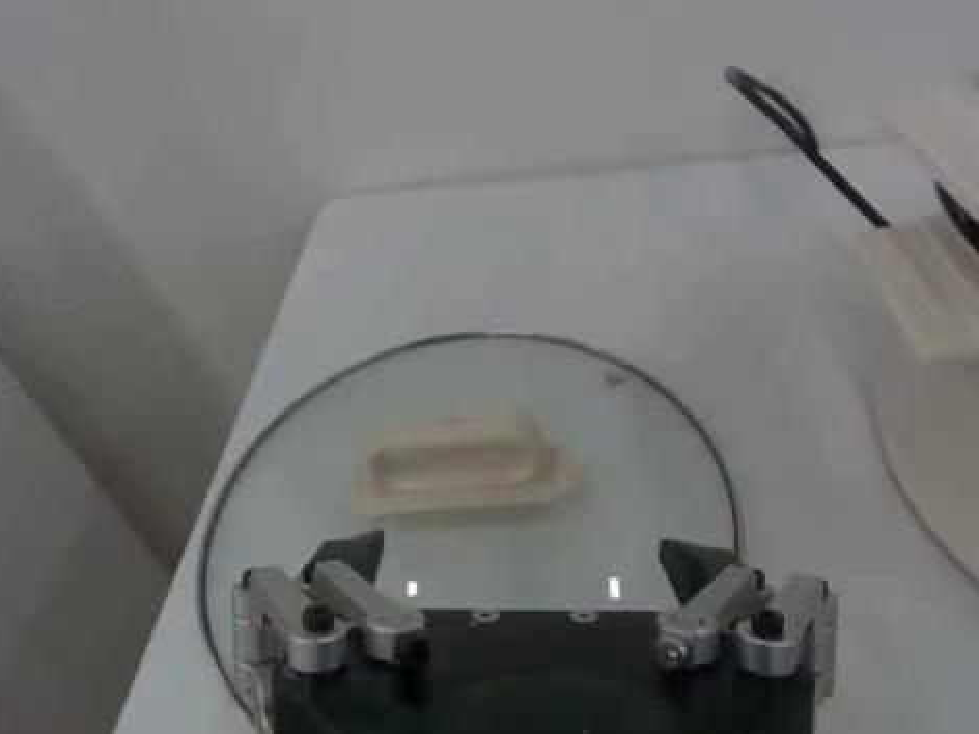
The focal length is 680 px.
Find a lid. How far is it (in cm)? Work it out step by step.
Pixel: (486, 552)
Opposite edges: (211, 517), (713, 451)
Apparent size = √((713 − 211)² + (517 − 451)²) = 506 px
Actual size ≈ 27.4 cm
Depth = focal length × actual size / apparent size = 680 × 27.4 / 506 = 36.8 cm
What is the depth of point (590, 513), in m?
0.347
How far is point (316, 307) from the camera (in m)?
0.499
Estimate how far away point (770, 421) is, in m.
0.378
